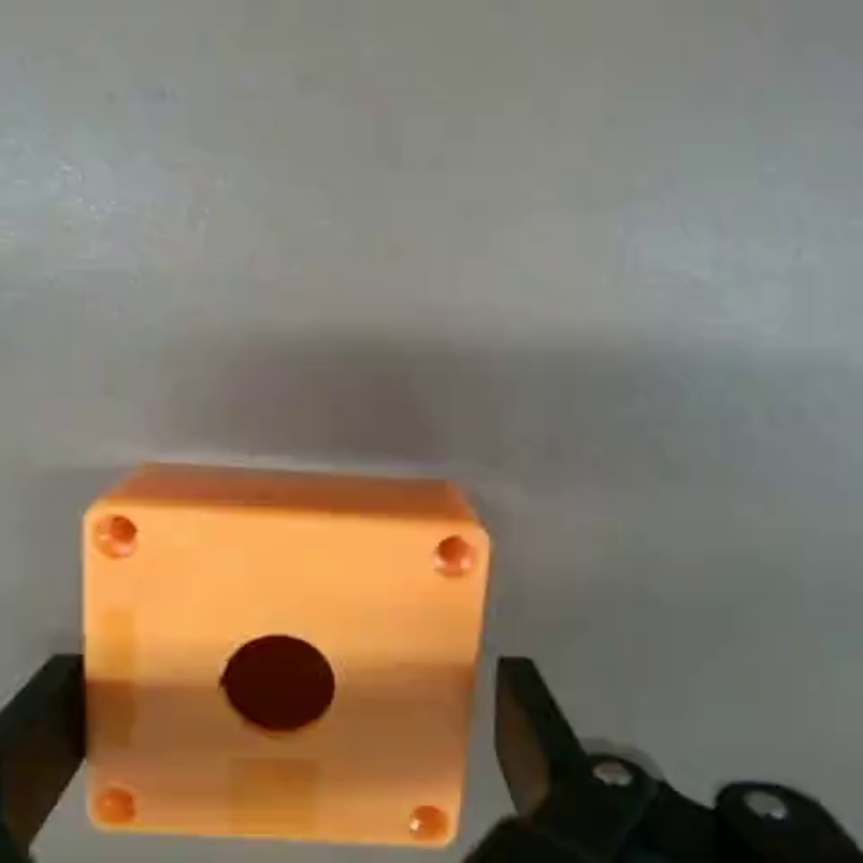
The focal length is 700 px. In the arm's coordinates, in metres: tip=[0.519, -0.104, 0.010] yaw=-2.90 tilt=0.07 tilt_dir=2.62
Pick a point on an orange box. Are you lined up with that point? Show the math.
Orange box: pixel (279, 757)
Going straight down, the gripper lands at: (297, 667)
Offset right in the image ≈ -0.002 m
Offset up in the image ≈ -0.010 m
Image right, in the arm's axes = (cos(yaw), sin(yaw)) = (cos(-2.90), sin(-2.90)) = (-0.971, -0.239)
Image up, in the arm's axes = (-sin(yaw), cos(yaw)) = (0.239, -0.971)
Move = offset right · image right + offset up · image up = -0.002 · (-0.971, -0.239) + (-0.010) · (0.239, -0.971) = (0.000, 0.010) m
New position = tip + move = (0.519, -0.104) + (0.000, 0.010) = (0.519, -0.094) m
Distance to move = √(0.000² + 0.010²) = 0.010 m
Lined up (within 0.02 m)? 0.010 < 0.02, so yes
